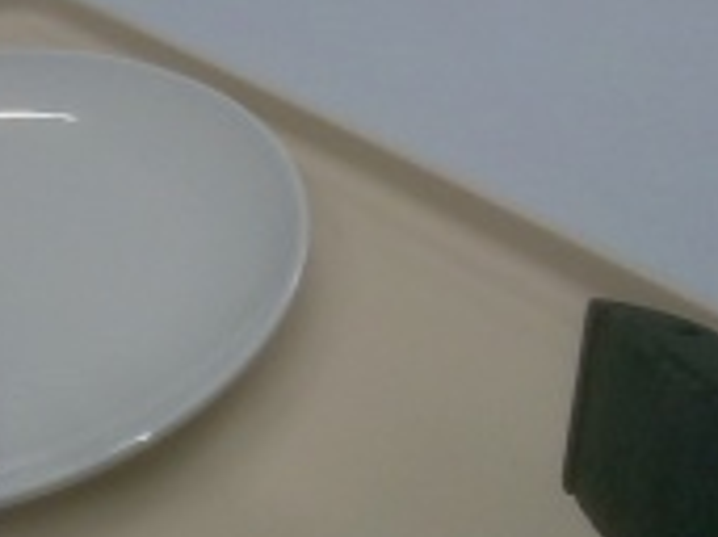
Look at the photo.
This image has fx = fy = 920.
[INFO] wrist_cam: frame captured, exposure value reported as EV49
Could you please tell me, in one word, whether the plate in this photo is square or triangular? Round
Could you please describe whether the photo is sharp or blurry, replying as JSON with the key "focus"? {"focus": "blurry"}
Of the surface at 81,262 and the surface at 224,52, which one is farther from the camera? the surface at 224,52
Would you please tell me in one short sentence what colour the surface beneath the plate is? The surface beneath the plate is beige.
How much distance separates the camera from the surface at 220,44? 37 cm
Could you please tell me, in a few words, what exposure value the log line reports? It reports EV49.
Which one is deeper in the image, the tray near 400,404 or the surface at 673,98? the surface at 673,98
